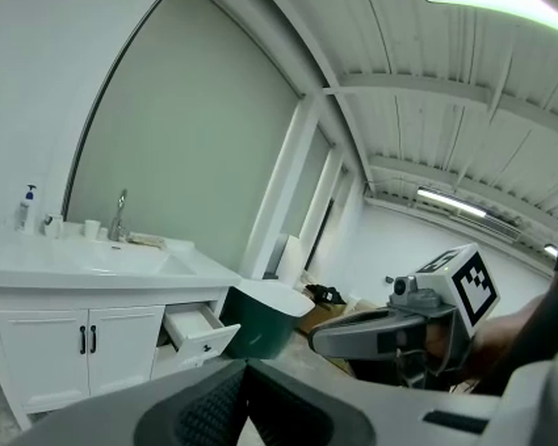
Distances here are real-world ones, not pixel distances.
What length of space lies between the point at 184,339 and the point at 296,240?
7.827ft

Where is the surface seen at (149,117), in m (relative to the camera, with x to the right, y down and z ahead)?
(-0.726, -0.659, 0.972)

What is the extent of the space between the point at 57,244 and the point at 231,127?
1394 mm

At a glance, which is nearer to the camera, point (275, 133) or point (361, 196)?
point (275, 133)

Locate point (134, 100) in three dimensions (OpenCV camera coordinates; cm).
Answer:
(-76.5, -73.6, 87.4)

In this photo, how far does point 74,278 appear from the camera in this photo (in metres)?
0.346

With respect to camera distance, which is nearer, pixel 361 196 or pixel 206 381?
pixel 206 381

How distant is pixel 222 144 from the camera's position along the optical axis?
1470mm

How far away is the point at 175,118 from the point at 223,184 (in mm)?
620

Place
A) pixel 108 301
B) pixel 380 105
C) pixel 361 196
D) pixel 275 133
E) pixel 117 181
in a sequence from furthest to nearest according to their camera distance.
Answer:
pixel 361 196
pixel 380 105
pixel 275 133
pixel 117 181
pixel 108 301

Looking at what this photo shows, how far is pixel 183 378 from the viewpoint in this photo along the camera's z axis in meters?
0.066

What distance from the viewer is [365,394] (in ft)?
0.194

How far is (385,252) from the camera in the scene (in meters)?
4.340

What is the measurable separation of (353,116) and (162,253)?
108.83 inches

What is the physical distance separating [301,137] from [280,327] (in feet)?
5.848

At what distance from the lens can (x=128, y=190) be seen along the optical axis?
961 mm

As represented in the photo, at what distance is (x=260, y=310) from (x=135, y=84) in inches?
61.41

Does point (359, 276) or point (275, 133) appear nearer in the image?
point (275, 133)

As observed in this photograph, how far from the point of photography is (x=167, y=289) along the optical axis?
2.121ft

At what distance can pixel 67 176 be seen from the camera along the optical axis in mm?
583

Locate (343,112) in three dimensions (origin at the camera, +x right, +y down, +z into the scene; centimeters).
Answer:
(81.2, -136.8, 236.3)

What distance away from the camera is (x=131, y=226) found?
3.327ft

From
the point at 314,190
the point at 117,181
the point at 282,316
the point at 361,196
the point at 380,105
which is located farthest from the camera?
the point at 361,196
